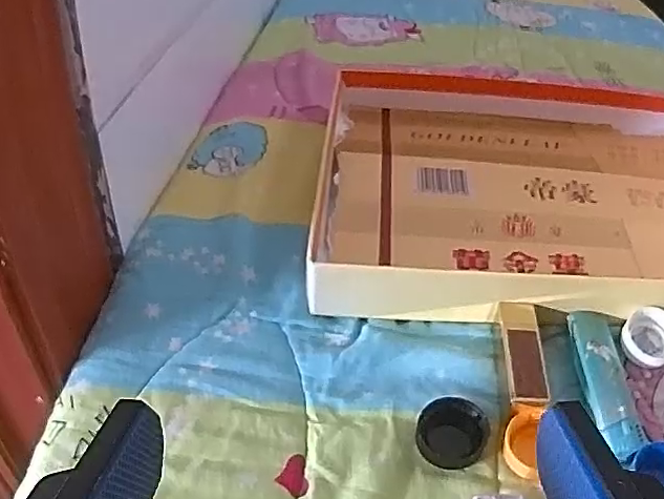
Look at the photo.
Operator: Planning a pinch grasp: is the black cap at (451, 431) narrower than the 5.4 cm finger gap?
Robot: yes
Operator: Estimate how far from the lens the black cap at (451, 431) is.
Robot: I'd say 26.4 cm.
